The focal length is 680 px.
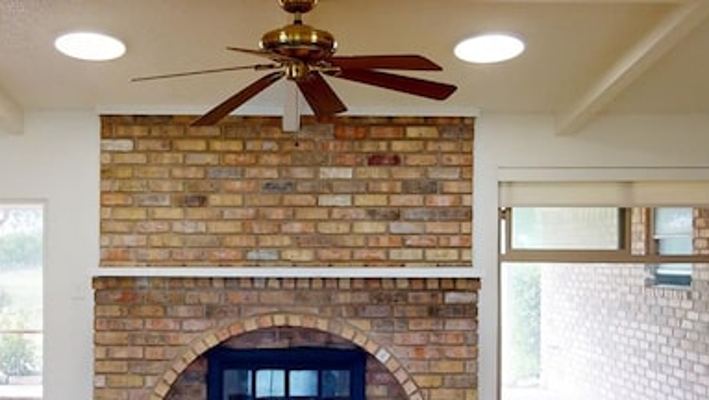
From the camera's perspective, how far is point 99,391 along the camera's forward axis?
3682 millimetres

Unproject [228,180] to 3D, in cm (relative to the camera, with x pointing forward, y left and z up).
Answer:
(386, 73, 11)

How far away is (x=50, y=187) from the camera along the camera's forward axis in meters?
3.82

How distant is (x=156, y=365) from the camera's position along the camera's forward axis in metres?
3.72

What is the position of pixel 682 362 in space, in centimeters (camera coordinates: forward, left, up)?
(432, -200, -100)

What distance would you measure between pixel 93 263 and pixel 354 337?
1.57 metres

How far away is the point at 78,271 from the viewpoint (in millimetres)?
3805

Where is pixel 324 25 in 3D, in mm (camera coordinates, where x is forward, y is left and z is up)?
(3046, 137, 766)

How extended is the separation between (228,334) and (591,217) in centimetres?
230

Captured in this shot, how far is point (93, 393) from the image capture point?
372cm

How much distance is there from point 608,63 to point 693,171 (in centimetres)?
113

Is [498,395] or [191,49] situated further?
[498,395]

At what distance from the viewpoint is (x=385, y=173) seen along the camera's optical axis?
397cm

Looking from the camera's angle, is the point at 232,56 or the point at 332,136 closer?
the point at 232,56

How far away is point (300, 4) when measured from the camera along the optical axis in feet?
8.02

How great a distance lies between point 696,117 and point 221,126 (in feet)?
9.23

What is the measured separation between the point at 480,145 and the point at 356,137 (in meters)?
0.75

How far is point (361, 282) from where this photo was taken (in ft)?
12.6

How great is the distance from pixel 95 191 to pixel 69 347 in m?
0.92

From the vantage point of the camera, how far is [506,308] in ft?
13.7

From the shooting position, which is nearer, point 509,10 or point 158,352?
point 509,10
